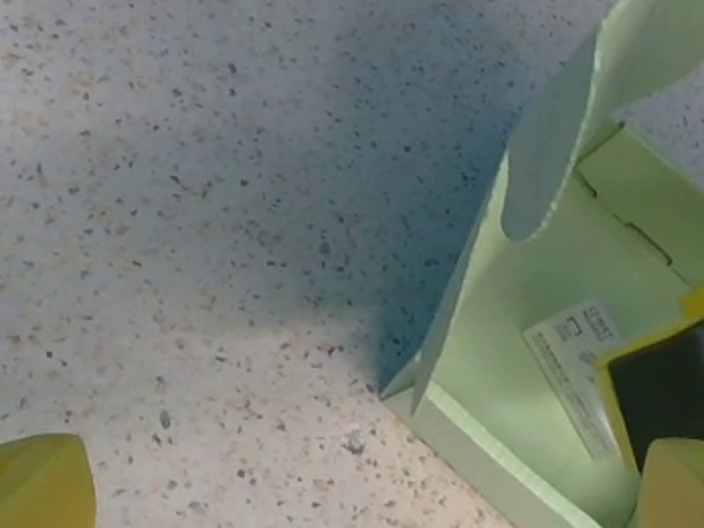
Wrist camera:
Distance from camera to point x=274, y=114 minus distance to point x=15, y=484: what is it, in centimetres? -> ~23.4 centimeters.
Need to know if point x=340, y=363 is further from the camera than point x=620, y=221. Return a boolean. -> False
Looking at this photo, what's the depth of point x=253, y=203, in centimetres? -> ~29.5 centimeters.
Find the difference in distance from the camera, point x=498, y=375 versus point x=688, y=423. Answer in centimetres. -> ~9.2 centimeters.
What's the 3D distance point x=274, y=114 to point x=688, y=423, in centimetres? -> ~18.8 centimeters.
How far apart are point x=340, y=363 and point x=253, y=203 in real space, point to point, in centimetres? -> ~6.7 centimeters.
